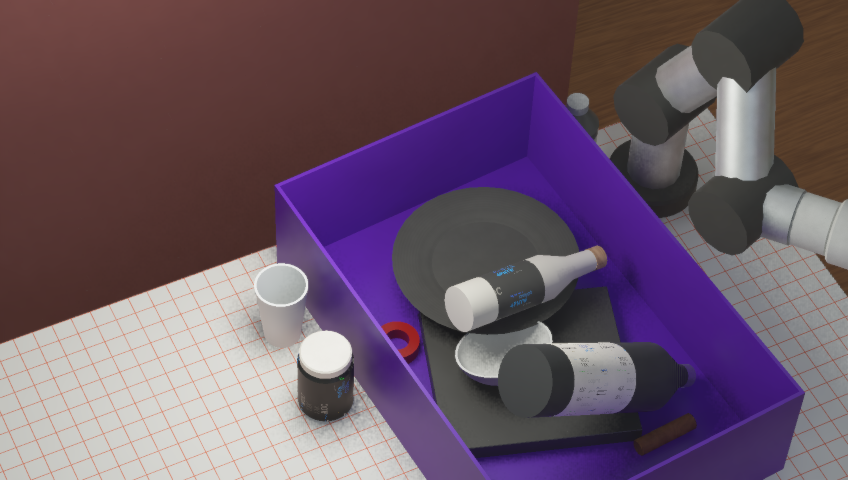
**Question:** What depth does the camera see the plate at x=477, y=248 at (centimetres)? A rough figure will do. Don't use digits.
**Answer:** three hundred two centimetres

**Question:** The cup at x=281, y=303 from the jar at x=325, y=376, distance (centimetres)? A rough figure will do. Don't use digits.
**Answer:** nineteen centimetres

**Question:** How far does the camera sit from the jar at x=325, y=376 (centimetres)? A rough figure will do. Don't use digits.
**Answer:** two hundred eighty-four centimetres

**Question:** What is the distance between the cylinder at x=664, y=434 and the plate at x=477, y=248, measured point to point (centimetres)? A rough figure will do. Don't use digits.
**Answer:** thirty-six centimetres

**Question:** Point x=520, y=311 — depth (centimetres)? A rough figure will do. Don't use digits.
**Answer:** two hundred ninety-five centimetres

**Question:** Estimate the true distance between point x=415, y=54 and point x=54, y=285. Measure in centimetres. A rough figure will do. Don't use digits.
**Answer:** sixty-six centimetres

